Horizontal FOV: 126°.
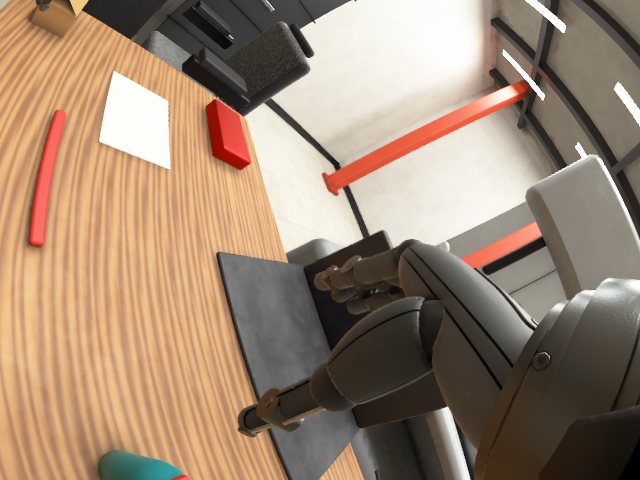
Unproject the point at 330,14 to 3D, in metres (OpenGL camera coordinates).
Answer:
(0.130, 2.799, -2.861)

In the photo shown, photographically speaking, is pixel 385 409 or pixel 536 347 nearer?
pixel 536 347

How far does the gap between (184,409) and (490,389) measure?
0.51 m

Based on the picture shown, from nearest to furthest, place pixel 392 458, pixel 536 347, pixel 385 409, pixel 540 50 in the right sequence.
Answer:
pixel 536 347 < pixel 385 409 < pixel 392 458 < pixel 540 50

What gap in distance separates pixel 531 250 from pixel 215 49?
249.2cm

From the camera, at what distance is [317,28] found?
9.926ft

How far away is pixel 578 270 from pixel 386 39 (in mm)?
4062

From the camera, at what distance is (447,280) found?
0.265 feet

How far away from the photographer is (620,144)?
6.832 feet

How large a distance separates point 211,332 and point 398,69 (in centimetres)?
486.9

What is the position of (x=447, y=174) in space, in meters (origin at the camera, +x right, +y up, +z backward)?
(2.497, 1.283, -5.237)

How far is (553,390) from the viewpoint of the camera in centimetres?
3.0

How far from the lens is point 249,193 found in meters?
0.93

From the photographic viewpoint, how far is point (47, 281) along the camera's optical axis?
283mm

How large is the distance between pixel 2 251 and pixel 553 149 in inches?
237.30

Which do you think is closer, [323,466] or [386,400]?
[323,466]

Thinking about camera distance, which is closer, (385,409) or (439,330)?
(439,330)

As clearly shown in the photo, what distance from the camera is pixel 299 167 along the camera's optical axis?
411.0 centimetres

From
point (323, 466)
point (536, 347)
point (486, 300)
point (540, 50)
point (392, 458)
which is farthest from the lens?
point (540, 50)

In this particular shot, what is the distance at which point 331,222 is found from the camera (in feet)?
14.15

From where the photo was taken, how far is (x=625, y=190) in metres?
2.20

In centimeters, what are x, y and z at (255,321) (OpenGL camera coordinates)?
(-15.3, -19.3, -66.1)

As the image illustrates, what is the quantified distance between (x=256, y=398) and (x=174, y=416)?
0.21 meters
